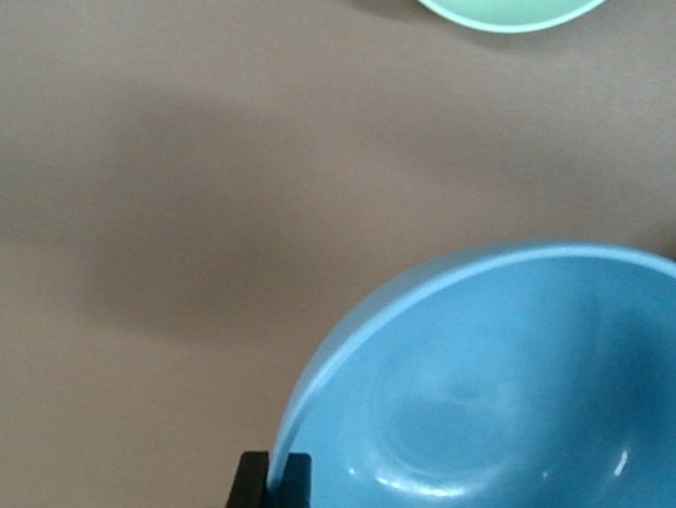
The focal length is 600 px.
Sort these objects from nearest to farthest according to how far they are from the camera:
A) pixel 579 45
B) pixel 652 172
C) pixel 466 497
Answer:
pixel 466 497 < pixel 579 45 < pixel 652 172

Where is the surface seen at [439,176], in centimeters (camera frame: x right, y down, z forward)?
(5.5, -4.2, 33.6)

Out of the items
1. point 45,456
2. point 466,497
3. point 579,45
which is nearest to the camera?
point 466,497

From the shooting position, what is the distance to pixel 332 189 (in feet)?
1.09

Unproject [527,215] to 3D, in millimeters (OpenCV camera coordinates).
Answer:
(107, -22, 347)

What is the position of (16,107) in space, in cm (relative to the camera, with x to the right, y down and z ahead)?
(-16.8, -7.6, 30.6)

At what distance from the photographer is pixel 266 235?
340 mm

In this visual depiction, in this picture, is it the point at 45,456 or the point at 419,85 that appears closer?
the point at 419,85

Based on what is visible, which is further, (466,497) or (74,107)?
(74,107)

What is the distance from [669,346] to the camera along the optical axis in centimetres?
17.5

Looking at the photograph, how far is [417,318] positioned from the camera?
18.5 cm

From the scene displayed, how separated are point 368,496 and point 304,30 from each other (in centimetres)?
22.3

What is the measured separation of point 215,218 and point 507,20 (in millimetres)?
177

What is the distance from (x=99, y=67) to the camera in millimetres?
303

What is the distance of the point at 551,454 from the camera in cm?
20.4

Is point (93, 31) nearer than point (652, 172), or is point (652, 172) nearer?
point (93, 31)

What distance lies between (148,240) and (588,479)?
250mm

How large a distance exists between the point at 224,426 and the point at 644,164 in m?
0.30

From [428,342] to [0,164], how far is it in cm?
25.7

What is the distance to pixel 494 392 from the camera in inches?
7.91

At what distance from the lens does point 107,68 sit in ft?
0.99

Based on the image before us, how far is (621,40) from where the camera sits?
1.043ft

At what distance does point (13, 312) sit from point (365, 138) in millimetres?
230
